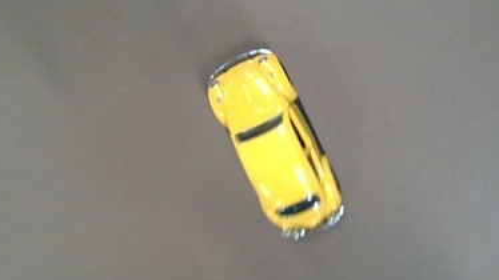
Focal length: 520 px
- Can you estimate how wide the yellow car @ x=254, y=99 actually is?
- Approximately 4.5 cm.
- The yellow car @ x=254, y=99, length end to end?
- 10.9 cm end to end.
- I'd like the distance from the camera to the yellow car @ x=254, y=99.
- 28.6 cm from the camera.
